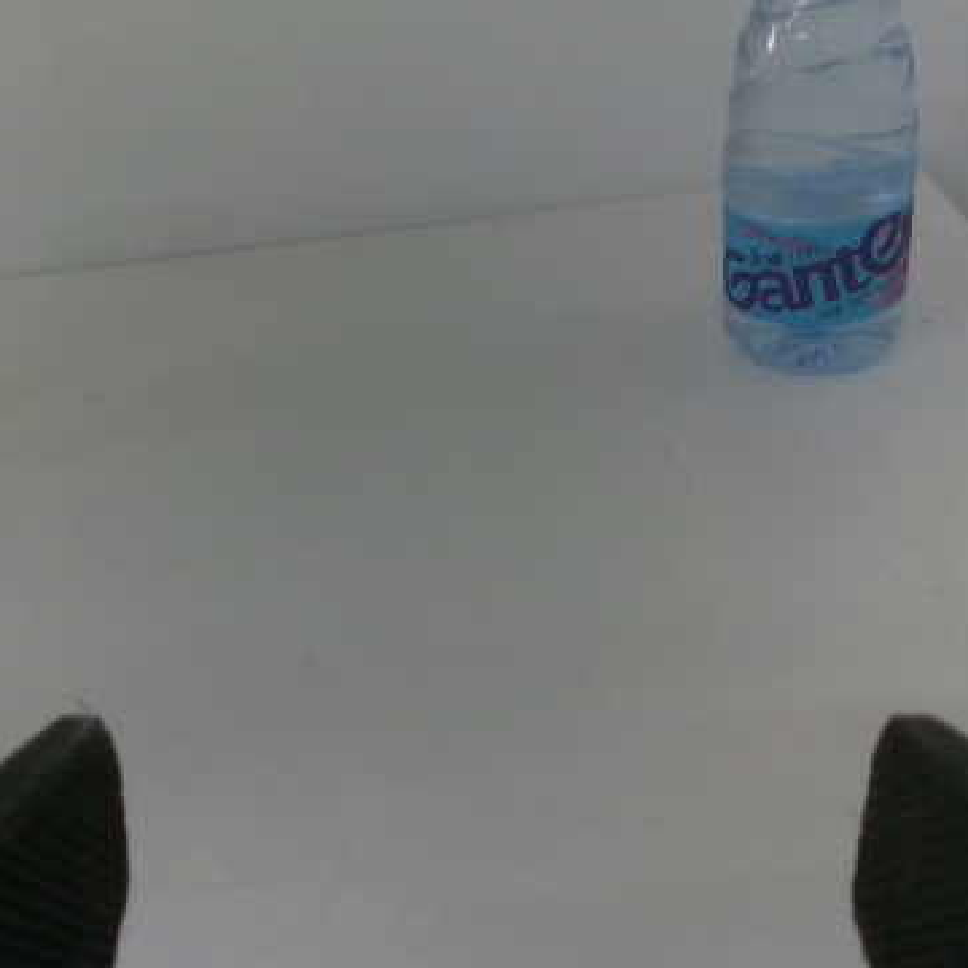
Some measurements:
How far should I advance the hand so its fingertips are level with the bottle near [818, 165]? 32.4 centimetres
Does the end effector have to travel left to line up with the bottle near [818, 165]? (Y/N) N
